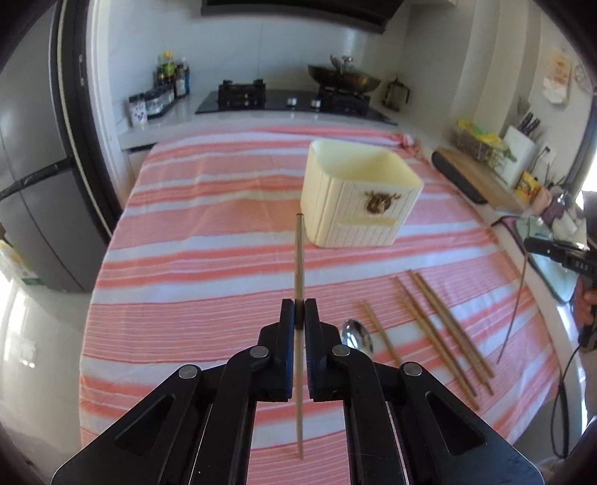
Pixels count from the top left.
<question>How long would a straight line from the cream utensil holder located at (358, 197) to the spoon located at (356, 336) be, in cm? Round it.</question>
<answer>17 cm</answer>
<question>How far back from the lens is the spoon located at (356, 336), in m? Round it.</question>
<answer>0.24 m</answer>
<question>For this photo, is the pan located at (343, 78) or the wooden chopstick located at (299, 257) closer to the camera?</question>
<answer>the wooden chopstick</answer>
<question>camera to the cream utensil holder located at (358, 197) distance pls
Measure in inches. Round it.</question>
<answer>11 in</answer>
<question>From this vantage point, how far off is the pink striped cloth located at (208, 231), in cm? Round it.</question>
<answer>35 cm</answer>
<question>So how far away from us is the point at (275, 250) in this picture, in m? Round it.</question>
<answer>0.34 m</answer>
